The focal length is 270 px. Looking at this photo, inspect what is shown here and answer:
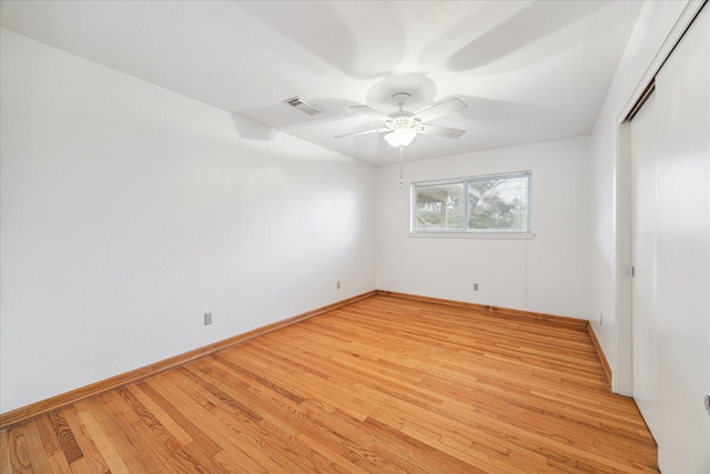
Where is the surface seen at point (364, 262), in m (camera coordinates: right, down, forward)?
(0.17, 0.46, 4.90)

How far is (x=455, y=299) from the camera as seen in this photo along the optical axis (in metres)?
4.29

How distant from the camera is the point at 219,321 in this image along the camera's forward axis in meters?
2.75

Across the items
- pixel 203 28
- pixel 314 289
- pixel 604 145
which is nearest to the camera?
pixel 203 28

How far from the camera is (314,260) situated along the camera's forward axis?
12.8ft

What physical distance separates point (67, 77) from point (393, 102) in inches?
94.9

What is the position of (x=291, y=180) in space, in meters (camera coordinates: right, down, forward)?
(-0.82, -0.73, 3.52)

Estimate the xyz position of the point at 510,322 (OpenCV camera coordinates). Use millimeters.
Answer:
(2025, 1110, 3553)

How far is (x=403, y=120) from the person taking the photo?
2.30 metres

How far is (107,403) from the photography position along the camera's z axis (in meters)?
1.89

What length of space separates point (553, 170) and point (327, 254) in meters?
3.26

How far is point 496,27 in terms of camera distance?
5.22ft

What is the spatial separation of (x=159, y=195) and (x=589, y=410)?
3549mm

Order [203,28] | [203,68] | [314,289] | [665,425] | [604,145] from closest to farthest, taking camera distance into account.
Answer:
1. [665,425]
2. [203,28]
3. [203,68]
4. [604,145]
5. [314,289]

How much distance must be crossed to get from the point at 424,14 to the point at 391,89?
0.77 meters

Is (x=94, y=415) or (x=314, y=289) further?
(x=314, y=289)

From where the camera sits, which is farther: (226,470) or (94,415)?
(94,415)

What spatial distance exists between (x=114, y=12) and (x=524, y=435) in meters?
3.33

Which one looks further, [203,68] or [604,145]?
[604,145]

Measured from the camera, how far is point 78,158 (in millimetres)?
1937

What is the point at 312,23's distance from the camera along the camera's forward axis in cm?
159

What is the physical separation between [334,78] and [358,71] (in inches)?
8.3

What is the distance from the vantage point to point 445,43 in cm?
173
